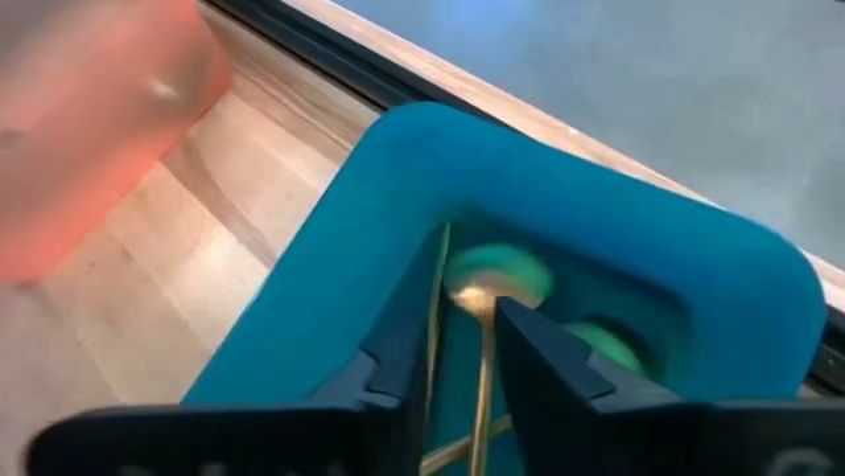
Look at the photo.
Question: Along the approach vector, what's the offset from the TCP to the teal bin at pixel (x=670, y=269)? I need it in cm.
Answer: 2.4

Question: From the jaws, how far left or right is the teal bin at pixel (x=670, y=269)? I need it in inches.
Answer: right: 2.5

